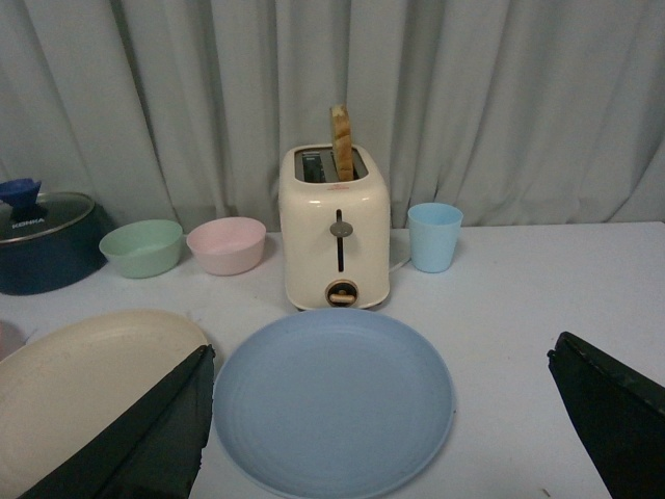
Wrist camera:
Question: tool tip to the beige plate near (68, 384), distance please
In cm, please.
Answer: approx. 44.9 cm

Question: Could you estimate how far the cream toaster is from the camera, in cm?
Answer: approx. 45.2 cm

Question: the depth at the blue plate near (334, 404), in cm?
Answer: approx. 40.0 cm

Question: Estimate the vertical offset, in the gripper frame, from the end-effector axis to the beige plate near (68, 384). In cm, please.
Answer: down: 26.2 cm

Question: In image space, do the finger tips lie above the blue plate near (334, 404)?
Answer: yes

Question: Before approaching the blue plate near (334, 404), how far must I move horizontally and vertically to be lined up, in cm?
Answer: left: 0.8 cm; down: 25.7 cm

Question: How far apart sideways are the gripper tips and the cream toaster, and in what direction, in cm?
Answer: left: 0.6 cm

